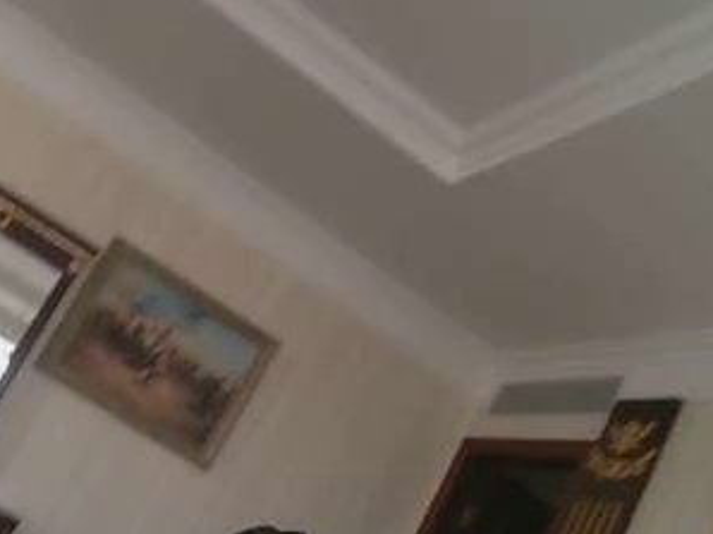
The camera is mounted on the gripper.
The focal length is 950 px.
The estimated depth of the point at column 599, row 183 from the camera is 2.83 metres.
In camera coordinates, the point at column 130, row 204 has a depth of 3.69 metres.
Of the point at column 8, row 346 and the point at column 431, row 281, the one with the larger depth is the point at column 431, row 281.
